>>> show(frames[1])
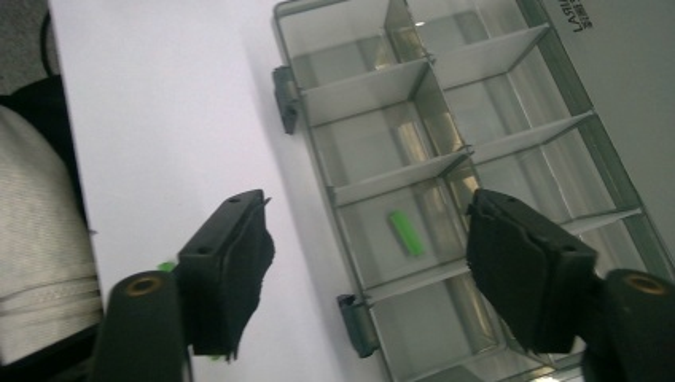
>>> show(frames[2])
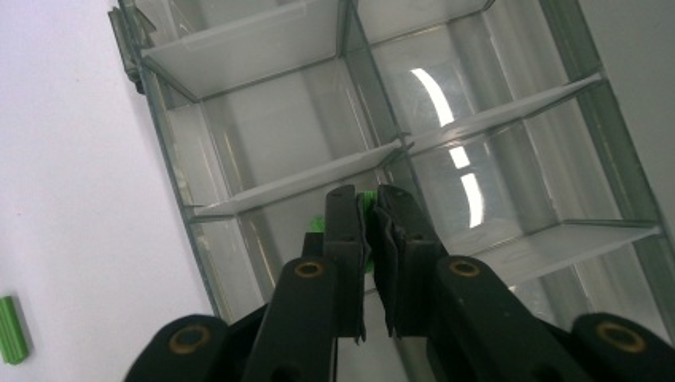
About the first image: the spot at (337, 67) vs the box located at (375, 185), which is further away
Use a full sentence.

Of the spot at (337, 67) and the box located at (375, 185), the one farther from the camera is the spot at (337, 67).

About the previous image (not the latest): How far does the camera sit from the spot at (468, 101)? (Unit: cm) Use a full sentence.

The picture puts the spot at (468, 101) at a depth of 20.5cm.

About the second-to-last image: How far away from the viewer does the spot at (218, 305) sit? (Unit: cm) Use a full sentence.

Seen from the camera, the spot at (218, 305) lies at a depth of 6.8cm.

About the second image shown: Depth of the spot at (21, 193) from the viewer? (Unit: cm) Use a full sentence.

In camera coordinates, the spot at (21, 193) has a depth of 13.6cm.

